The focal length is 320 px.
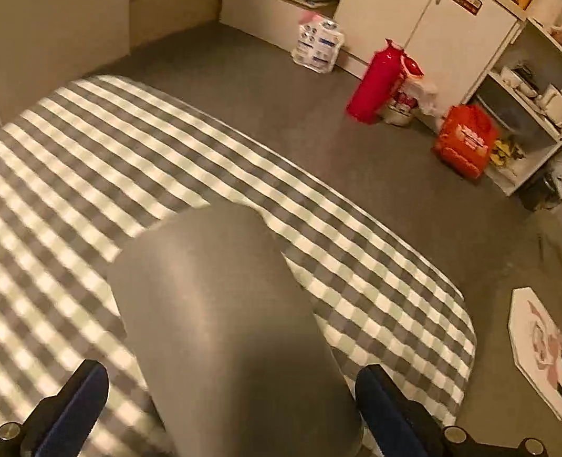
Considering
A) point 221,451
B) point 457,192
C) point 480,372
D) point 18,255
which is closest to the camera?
point 221,451

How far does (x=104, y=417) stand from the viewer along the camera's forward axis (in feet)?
0.379

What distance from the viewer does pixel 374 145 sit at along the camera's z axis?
118.7 centimetres

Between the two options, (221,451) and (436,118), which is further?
(436,118)

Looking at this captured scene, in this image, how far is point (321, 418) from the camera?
90 mm

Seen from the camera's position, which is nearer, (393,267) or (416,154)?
(393,267)

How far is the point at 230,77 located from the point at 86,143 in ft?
3.692

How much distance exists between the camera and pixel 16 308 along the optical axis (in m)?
0.126

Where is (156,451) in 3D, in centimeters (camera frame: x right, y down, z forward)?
(-5.5, 10.2, 11.5)

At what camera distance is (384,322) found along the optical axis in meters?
0.186

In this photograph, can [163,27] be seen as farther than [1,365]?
Yes

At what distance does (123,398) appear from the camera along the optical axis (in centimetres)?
12.3

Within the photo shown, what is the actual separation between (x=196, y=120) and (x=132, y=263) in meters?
0.163

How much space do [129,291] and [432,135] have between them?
159.4 cm

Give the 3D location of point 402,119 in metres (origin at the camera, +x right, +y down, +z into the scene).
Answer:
(0.527, -0.472, 1.269)

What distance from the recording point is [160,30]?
4.025 ft

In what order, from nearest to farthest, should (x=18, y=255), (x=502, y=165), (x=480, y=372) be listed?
(x=18, y=255) → (x=480, y=372) → (x=502, y=165)

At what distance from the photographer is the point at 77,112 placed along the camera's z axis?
8.30 inches

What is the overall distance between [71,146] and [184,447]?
20.8 centimetres

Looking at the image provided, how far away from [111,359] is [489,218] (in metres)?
1.493

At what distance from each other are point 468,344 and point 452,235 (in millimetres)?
999

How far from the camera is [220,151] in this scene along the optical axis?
222 millimetres

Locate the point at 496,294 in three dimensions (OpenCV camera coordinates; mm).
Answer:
(445, 114, 546)
